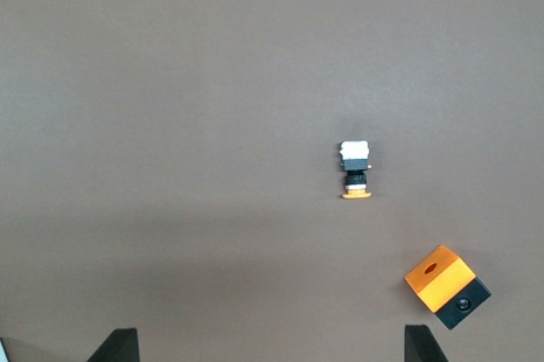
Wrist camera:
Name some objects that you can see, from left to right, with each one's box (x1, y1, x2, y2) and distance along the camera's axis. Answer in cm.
small toy figure: [340, 140, 371, 200]; 60.2 cm
orange and black block: [405, 245, 490, 329]; 56.4 cm

